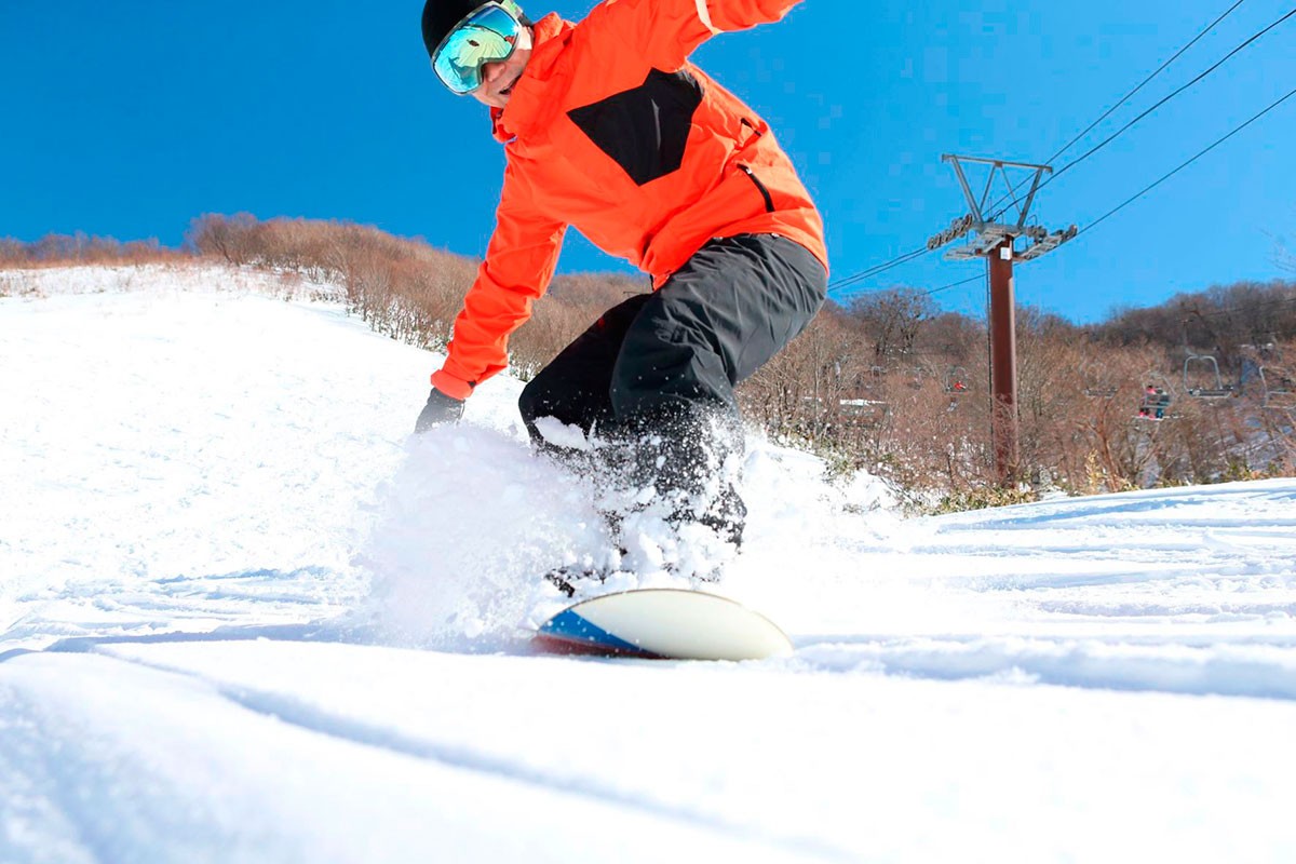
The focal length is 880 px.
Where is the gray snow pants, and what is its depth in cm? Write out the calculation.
Pixel: (685, 367)
Edges: (559, 455), (793, 242)
Size in the image = sqrt((793 - 559)^2 + (455 - 242)^2) = 316 px
Actual size: about 59.3 cm
Depth = focal length * actual size / size in the image = 880 * 59.3 / 316 = 165.1 cm
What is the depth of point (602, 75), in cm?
192.3
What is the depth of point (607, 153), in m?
1.954
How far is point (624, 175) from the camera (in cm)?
195.9
